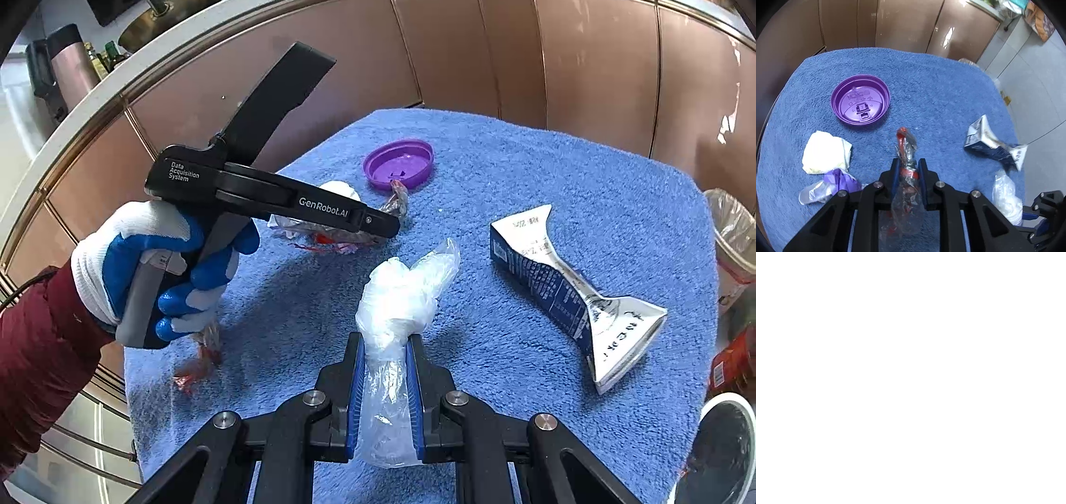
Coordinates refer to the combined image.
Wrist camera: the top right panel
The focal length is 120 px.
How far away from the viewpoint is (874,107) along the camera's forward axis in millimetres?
161

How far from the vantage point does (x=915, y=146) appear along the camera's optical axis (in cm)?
12.6

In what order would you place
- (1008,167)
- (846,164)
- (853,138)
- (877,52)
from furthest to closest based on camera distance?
(877,52) > (1008,167) > (853,138) > (846,164)

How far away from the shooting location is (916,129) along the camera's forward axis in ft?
0.547

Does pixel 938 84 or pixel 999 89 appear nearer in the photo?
pixel 938 84

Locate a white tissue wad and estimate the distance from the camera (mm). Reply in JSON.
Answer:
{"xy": [827, 153], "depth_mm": 116}

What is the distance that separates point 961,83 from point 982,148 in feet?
0.524

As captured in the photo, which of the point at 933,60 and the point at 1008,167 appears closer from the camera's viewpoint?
the point at 1008,167

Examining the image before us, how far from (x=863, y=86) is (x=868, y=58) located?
96 mm

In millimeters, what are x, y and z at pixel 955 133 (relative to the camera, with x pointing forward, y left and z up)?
(177, -72, -4)

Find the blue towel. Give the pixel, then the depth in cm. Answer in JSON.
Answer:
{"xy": [930, 81], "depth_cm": 21.5}

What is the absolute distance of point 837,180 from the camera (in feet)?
0.300

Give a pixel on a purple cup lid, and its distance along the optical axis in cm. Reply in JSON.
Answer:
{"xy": [861, 101], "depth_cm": 16.1}

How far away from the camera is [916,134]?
0.536ft

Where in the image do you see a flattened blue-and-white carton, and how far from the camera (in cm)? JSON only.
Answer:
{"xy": [993, 147], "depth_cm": 13.8}

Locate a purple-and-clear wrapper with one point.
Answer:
(833, 184)

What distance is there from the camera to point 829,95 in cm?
16.1

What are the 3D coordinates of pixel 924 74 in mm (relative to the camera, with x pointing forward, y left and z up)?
(220, -29, 113)

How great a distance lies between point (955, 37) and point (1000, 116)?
2.729 feet

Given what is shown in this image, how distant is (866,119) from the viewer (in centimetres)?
15.0

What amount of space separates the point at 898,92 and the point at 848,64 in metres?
0.134
